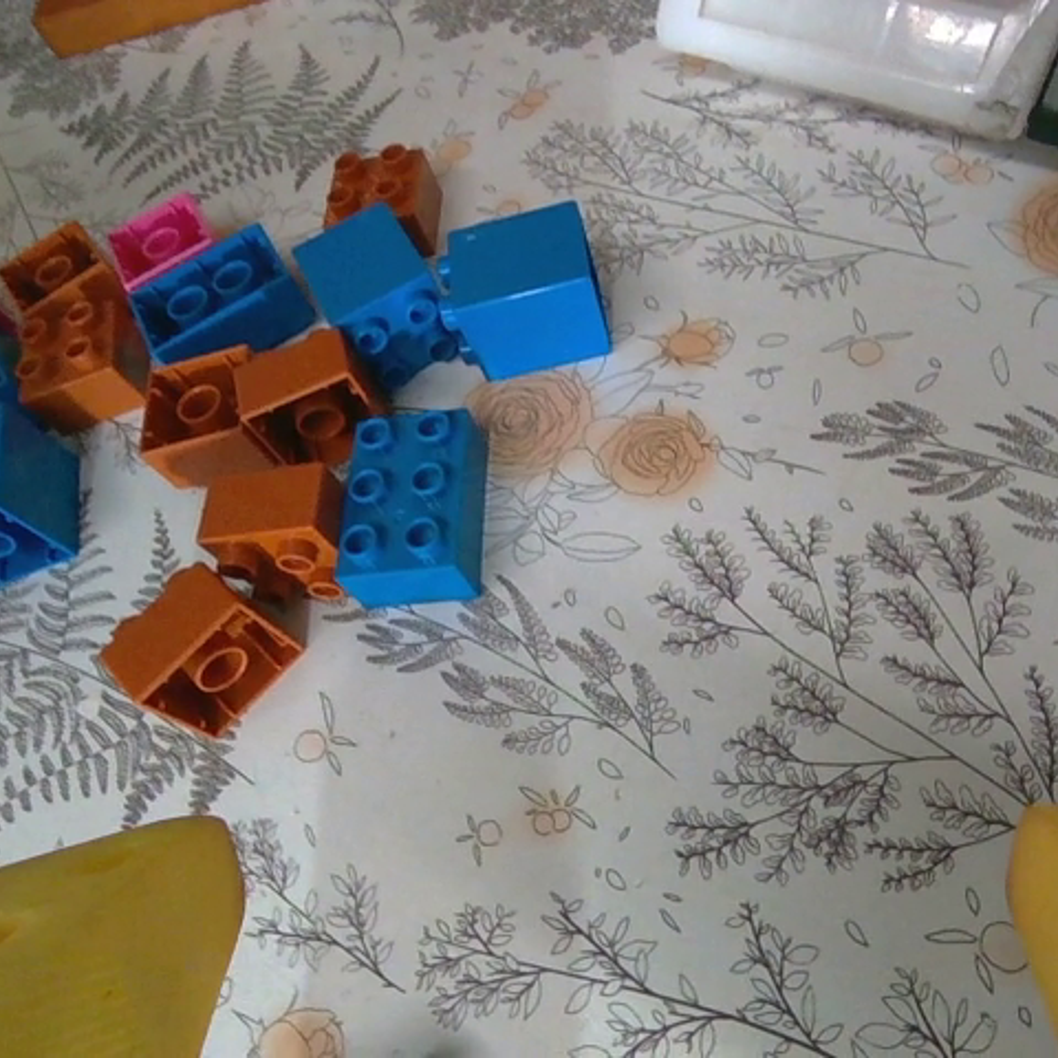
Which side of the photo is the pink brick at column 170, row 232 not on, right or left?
right

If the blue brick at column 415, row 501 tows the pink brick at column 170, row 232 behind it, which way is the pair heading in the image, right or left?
right

